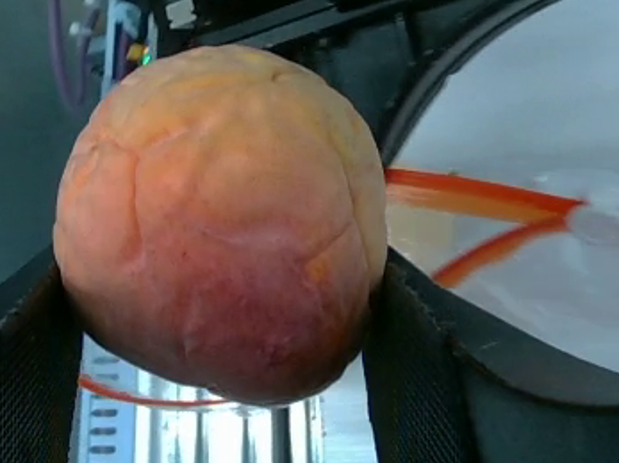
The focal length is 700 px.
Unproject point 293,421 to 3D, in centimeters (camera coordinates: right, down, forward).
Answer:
(-1.1, 11.0, 42.0)

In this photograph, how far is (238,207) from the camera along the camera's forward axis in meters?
0.108

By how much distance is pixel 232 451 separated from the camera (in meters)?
0.424

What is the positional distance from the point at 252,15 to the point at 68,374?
12.7 cm

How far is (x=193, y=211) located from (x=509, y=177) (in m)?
0.340

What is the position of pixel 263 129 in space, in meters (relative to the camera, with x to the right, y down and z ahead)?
(-0.007, -0.016, 0.110)

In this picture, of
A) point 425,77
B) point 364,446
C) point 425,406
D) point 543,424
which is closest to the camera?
point 543,424

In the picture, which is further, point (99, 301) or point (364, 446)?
point (364, 446)

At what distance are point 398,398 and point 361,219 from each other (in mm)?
29

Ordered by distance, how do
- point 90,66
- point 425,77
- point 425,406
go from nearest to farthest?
point 425,406
point 425,77
point 90,66

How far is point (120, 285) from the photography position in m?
0.108

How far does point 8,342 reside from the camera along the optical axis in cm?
8.7

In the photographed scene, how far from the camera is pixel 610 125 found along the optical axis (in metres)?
0.411

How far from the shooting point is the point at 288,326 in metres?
0.112

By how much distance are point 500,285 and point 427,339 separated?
1.058ft

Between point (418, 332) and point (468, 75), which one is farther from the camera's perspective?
point (468, 75)

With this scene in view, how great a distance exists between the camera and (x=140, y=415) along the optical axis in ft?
1.456

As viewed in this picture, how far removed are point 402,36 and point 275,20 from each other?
0.037 m

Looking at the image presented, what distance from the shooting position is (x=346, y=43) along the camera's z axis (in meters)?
0.200

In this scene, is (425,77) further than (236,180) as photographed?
Yes

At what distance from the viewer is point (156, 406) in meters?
0.442

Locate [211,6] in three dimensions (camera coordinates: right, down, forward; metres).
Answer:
(-0.029, -0.067, 0.200)
